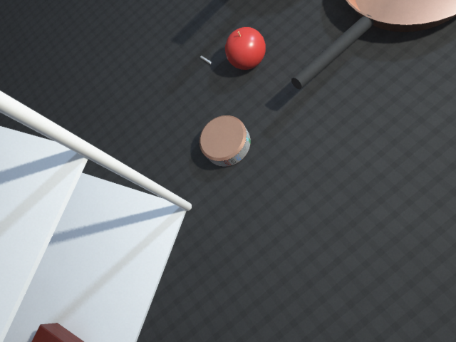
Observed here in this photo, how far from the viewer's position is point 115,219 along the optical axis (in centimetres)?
61.7

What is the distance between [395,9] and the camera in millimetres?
581

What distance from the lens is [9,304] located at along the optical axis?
323 mm

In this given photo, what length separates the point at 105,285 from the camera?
0.579 meters

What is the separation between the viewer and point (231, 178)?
0.577 m

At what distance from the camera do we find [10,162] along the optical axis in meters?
0.389

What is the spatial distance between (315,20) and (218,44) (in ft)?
0.631

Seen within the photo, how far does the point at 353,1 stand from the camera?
1.977ft

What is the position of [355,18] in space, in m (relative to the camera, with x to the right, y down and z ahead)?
(0.228, -0.274, 0.605)

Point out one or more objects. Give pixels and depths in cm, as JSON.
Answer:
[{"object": "can", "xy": [224, 140], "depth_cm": 56.5}]

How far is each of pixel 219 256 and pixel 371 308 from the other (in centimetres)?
22.8

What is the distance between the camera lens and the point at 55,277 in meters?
0.615

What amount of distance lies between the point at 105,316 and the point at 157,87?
440mm

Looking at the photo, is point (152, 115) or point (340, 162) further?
point (152, 115)

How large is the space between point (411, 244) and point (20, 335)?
0.662 metres

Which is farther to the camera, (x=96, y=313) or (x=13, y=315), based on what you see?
(x=96, y=313)

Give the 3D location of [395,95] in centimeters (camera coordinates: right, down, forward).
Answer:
(26.5, -11.9, 53.5)
